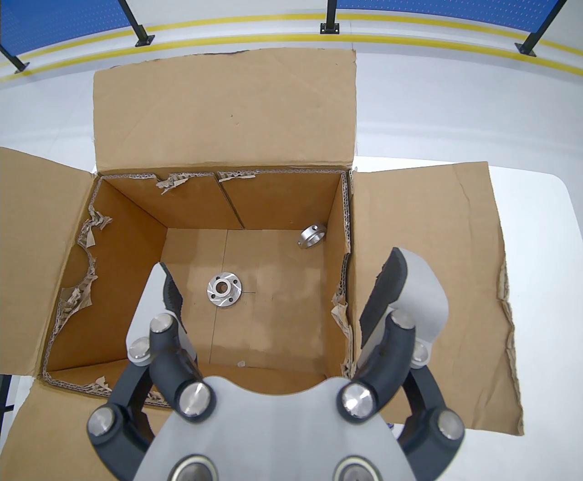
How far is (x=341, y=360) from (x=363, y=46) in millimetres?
2056

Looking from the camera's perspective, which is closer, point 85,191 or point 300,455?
point 300,455

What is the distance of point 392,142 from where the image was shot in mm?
1182

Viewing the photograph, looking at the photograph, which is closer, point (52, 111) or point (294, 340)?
point (294, 340)

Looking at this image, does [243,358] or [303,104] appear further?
[243,358]

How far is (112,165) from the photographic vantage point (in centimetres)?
25.1

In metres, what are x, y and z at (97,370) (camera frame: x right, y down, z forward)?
(-0.209, 0.145, 0.232)

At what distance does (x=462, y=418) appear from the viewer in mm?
153

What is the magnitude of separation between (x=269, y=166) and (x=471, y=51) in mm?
2294

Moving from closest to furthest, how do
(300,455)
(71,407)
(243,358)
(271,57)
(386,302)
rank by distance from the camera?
(300,455) → (386,302) → (71,407) → (271,57) → (243,358)

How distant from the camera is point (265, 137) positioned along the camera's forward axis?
0.23 m

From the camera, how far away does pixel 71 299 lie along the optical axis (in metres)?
0.22

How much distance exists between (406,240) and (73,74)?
8.238ft

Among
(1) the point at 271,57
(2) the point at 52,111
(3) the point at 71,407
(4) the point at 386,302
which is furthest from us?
(2) the point at 52,111

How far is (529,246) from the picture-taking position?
0.35 metres

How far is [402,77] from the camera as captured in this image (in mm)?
1367

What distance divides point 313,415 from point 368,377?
0.067ft

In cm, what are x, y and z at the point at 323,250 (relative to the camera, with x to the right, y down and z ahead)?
(6.1, 2.1, 37.2)

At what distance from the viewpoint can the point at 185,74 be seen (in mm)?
238

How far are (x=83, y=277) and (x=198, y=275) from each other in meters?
0.16

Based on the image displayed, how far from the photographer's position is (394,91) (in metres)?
1.32

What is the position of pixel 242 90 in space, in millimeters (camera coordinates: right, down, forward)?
(-49, -161, 233)

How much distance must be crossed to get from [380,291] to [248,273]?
298 mm
